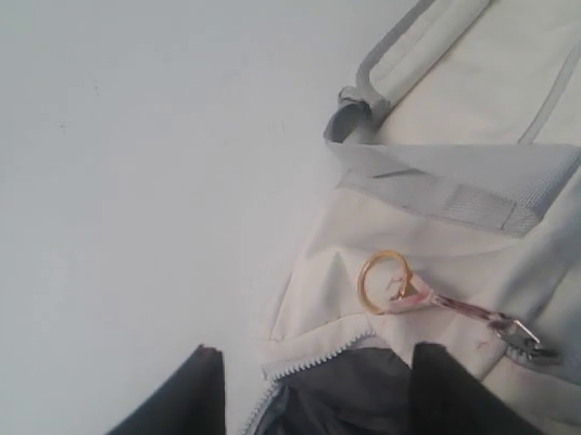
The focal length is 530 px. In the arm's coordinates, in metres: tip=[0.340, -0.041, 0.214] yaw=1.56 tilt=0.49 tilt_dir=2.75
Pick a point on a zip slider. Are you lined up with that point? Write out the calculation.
Zip slider: pixel (509, 330)
Where the gripper would land: (238, 318)
Offset right in the image ≈ 0.099 m
Offset up in the image ≈ 0.003 m
Image right, in the arm's axes = (cos(yaw), sin(yaw)) = (cos(1.56), sin(1.56)) = (0.011, 1.000)
Image up, in the arm's axes = (-sin(yaw), cos(yaw)) = (-1.000, 0.011)
Move = offset right · image right + offset up · image up = 0.099 · (0.011, 1.000) + 0.003 · (-1.000, 0.011) = (-0.002, 0.099) m
New position = tip + move = (0.340, -0.041) + (-0.002, 0.099) = (0.338, 0.058) m
Length of the move = √((-0.002)² + 0.099²) = 0.099 m
Lined up (within 0.02 m)? 0.099 ≥ 0.02, so no
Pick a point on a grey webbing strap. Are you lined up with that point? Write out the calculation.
Grey webbing strap: pixel (492, 187)
Where the gripper would land: (238, 318)
Offset right in the image ≈ 0.111 m
Offset up in the image ≈ 0.069 m
Image right, in the arm's axes = (cos(yaw), sin(yaw)) = (cos(1.56), sin(1.56)) = (0.011, 1.000)
Image up, in the arm's axes = (-sin(yaw), cos(yaw)) = (-1.000, 0.011)
Move = offset right · image right + offset up · image up = 0.111 · (0.011, 1.000) + 0.069 · (-1.000, 0.011) = (-0.068, 0.112) m
New position = tip + move = (0.340, -0.041) + (-0.068, 0.112) = (0.272, 0.071) m
Length of the move = √((-0.068)² + 0.112²) = 0.131 m
Lined up (within 0.02 m)? 0.131 ≥ 0.02, so no
